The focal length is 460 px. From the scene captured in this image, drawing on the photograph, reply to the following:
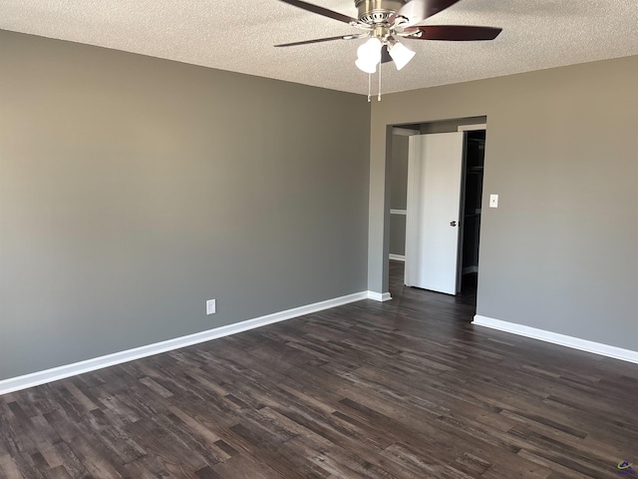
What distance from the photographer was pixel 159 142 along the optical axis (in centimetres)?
358

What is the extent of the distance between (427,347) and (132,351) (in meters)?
2.40

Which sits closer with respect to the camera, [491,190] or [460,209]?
[491,190]

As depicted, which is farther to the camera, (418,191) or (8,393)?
(418,191)

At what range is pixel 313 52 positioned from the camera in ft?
10.8

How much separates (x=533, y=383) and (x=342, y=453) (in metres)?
1.61

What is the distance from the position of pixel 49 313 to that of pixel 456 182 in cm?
436

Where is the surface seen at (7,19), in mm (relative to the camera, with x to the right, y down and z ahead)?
(-1809, -1276, 2662)

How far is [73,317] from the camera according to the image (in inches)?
129

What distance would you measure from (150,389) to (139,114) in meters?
2.00

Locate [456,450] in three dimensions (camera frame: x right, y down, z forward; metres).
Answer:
(0.73, 1.12, 2.43)

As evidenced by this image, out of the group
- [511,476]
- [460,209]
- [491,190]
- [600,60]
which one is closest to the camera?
[511,476]

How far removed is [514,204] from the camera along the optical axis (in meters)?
4.15

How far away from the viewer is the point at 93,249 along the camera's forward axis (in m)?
3.32

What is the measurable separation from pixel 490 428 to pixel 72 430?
2.39m

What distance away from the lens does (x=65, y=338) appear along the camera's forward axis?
3256 mm

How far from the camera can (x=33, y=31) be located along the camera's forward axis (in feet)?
9.46

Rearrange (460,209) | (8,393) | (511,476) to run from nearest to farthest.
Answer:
(511,476)
(8,393)
(460,209)

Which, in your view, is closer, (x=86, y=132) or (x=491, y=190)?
(x=86, y=132)

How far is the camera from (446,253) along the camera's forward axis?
223 inches

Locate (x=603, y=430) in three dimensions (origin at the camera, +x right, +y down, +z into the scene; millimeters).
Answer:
(1632, 1095, 2629)

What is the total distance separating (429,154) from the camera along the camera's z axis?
570 cm

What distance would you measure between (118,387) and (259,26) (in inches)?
99.4
